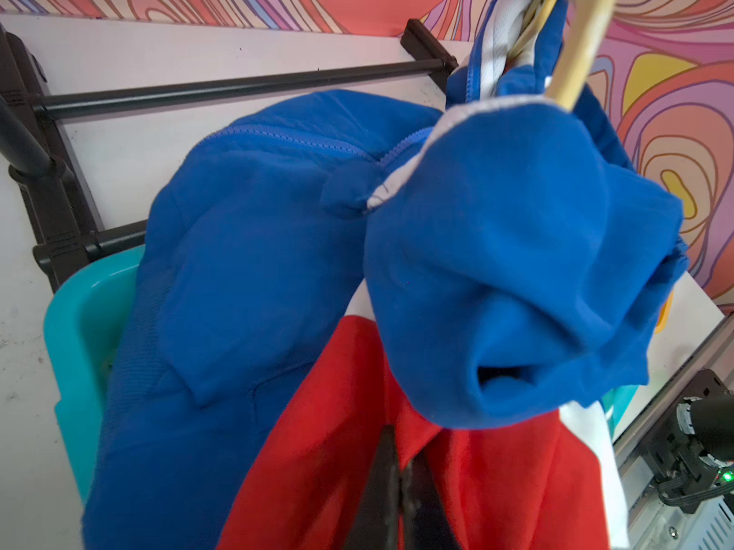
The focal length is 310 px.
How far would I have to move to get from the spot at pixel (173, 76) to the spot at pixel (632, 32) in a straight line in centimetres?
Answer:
They're about 76.6 cm apart.
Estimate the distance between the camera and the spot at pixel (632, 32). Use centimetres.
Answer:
Estimated at 51.8 cm.
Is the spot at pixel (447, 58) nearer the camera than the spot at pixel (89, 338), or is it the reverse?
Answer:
It looks like the spot at pixel (89, 338) is nearer.
